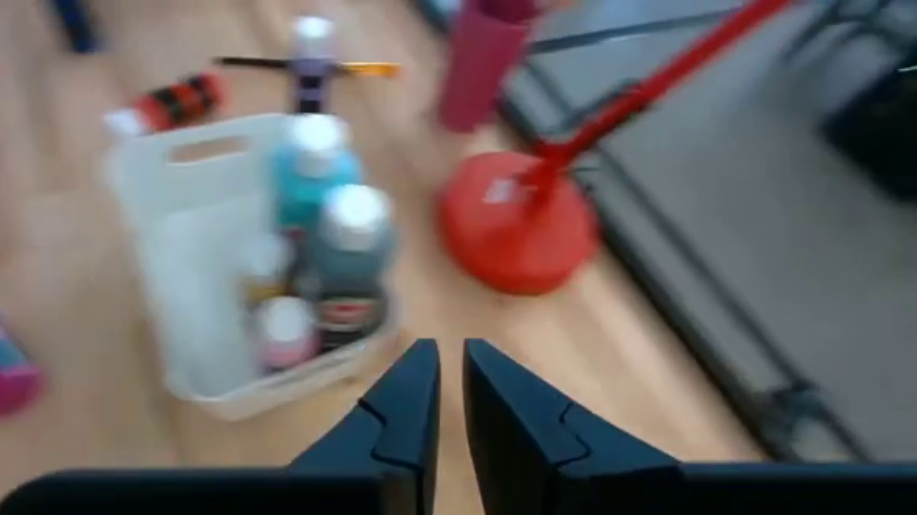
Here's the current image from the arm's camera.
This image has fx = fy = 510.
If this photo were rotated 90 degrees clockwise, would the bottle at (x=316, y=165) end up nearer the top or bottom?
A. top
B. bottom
A
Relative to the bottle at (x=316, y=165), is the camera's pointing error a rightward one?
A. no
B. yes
B
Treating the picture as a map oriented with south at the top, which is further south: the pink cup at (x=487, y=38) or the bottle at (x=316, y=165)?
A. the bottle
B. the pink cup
B
